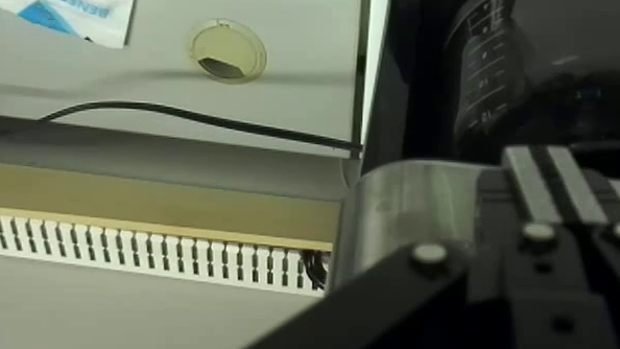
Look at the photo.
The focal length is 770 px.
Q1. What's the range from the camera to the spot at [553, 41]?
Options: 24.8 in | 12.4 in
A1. 12.4 in

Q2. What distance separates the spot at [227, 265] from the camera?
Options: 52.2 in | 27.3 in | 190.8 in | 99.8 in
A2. 27.3 in

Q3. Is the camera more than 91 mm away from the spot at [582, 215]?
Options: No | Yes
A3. Yes

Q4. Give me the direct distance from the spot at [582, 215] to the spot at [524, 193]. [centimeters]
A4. 1.4 cm

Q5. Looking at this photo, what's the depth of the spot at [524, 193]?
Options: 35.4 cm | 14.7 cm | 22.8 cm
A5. 14.7 cm

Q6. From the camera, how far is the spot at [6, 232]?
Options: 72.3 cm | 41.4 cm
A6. 72.3 cm

